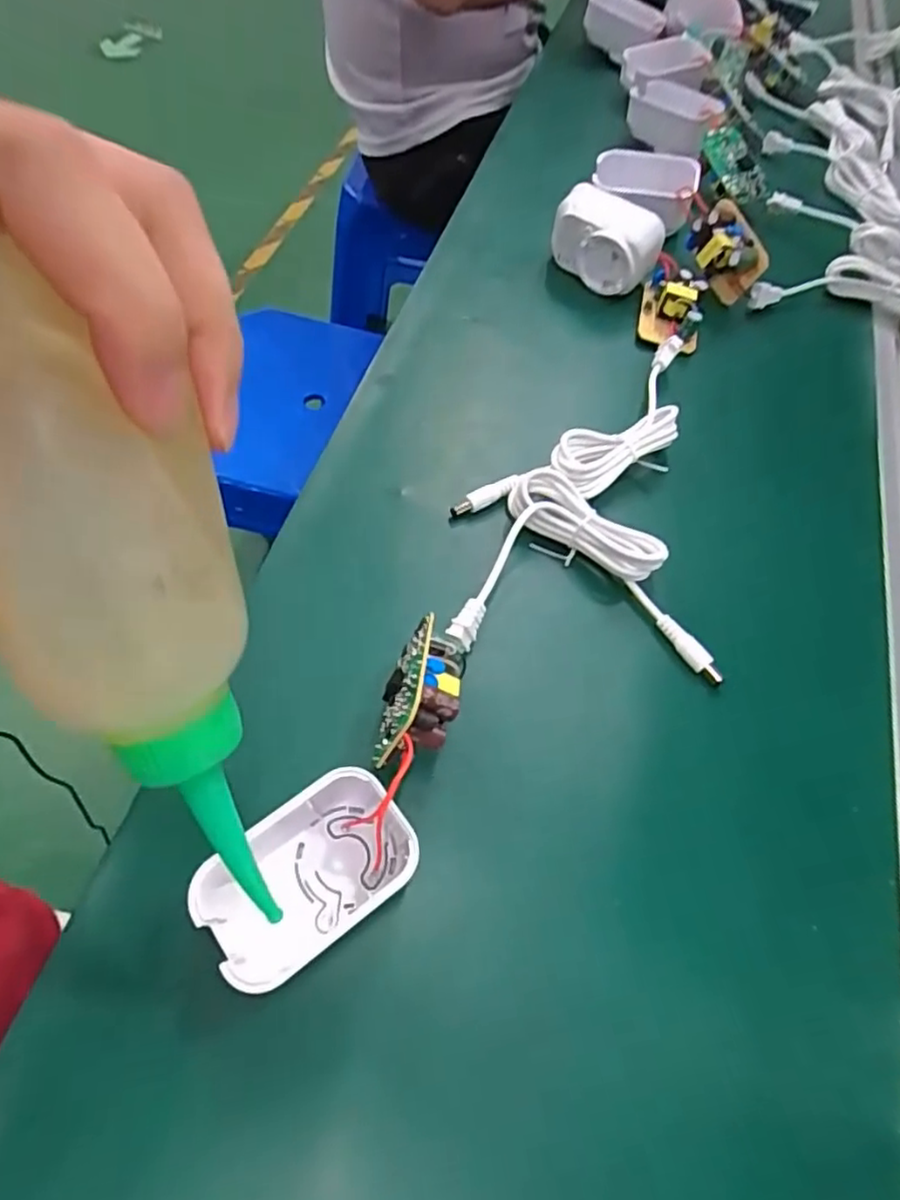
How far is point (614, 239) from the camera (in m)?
0.426
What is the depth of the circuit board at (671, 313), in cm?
43.5
